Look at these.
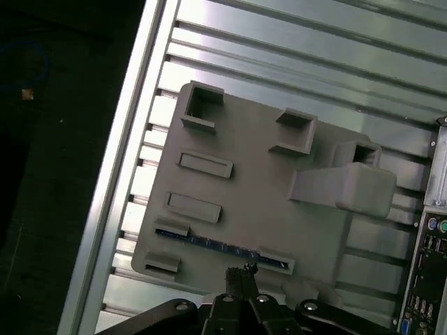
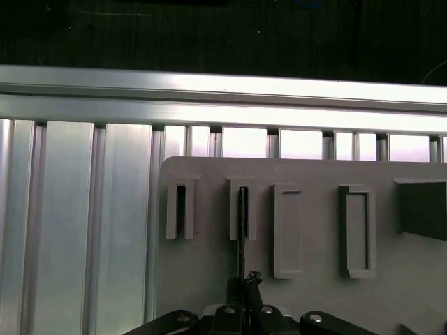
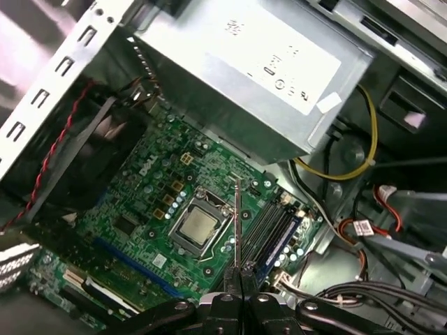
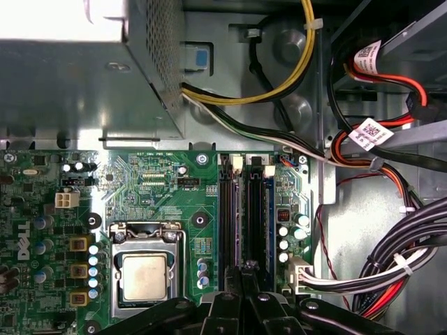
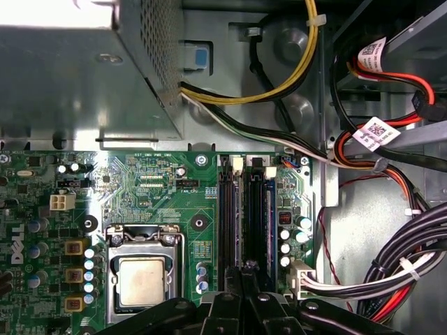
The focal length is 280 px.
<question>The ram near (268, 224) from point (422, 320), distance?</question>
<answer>The distance of the ram near (268, 224) from point (422, 320) is about 16.0 cm.</answer>
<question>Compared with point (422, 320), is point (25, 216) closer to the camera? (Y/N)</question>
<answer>Y.</answer>
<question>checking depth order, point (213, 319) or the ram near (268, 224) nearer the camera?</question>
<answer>Of point (213, 319) and the ram near (268, 224), nearest the camera position is point (213, 319).</answer>
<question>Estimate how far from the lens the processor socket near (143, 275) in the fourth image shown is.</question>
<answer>Along the camera's viewing axis, the processor socket near (143, 275) in the fourth image shown is 18.8 cm out.</answer>
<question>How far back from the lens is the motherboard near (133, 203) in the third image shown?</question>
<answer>The estimated depth of the motherboard near (133, 203) in the third image shown from the camera is 30.7 cm.</answer>
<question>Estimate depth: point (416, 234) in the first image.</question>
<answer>From the lens, point (416, 234) in the first image is about 30.8 cm away.</answer>
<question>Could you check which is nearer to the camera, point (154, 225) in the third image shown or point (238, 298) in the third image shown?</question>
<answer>Measured from the camera, the closer of point (154, 225) in the third image shown and point (238, 298) in the third image shown is point (238, 298) in the third image shown.</answer>
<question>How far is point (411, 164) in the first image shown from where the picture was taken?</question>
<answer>The depth at point (411, 164) in the first image shown is 31.1 cm.</answer>
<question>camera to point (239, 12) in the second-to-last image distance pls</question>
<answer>The distance between the lens and point (239, 12) in the second-to-last image is 21.3 cm.</answer>
